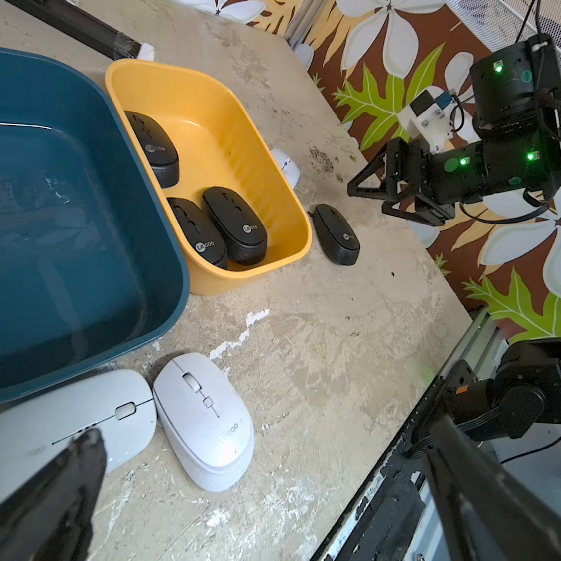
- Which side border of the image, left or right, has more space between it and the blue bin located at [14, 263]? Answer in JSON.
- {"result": "right"}
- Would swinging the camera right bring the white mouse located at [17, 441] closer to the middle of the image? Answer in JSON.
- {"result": "no"}
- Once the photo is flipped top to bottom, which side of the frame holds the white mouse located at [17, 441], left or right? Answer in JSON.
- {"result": "left"}
